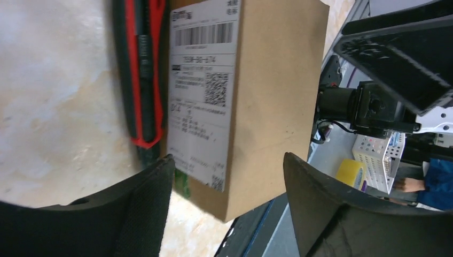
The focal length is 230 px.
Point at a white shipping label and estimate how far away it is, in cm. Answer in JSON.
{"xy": [205, 21], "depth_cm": 15.9}
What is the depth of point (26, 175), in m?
0.15
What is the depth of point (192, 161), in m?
0.18
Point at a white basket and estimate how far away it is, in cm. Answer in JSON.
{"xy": [372, 148], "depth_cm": 63.2}
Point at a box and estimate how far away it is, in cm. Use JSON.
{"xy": [262, 101], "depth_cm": 16.6}
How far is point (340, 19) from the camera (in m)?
0.46
